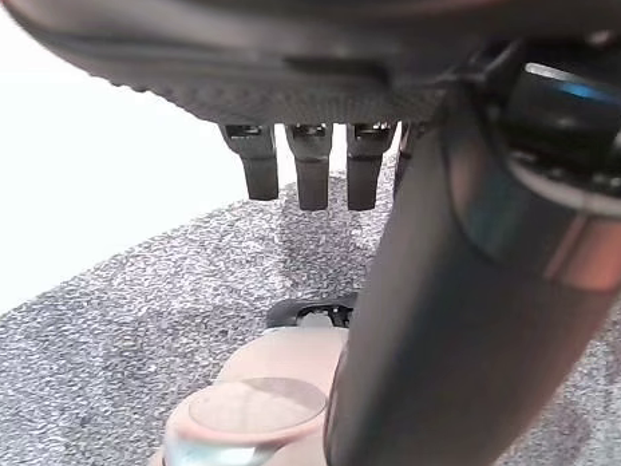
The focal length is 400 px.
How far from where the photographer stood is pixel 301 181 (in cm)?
18.1

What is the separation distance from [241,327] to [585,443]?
0.420 meters

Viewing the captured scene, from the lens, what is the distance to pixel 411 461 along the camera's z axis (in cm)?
7.4

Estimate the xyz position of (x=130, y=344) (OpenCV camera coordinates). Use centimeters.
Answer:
(-19.8, 12.4, 45.8)

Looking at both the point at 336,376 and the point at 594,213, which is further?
the point at 336,376

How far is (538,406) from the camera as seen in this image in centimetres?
6.5

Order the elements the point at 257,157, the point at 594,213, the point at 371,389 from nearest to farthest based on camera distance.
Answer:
the point at 594,213 < the point at 371,389 < the point at 257,157

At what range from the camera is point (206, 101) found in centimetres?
7.2

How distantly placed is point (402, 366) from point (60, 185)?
520 millimetres

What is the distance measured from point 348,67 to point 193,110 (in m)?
0.035

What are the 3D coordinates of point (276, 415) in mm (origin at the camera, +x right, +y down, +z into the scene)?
(-14, 74, 165)

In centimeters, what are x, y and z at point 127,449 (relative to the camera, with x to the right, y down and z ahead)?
(-19.4, 23.1, 44.3)

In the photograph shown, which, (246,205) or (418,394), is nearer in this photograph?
(418,394)

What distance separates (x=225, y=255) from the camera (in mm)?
477

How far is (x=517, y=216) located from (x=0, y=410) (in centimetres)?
56.0

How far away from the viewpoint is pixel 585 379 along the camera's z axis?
471 mm

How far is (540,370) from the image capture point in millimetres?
59

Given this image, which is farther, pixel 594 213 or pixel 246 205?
pixel 246 205

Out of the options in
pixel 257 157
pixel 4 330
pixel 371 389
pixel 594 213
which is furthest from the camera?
pixel 4 330

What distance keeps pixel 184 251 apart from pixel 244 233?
0.071m

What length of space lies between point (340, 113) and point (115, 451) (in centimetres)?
49.7

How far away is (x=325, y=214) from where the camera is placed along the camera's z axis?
49.0 centimetres

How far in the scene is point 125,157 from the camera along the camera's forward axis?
490 millimetres
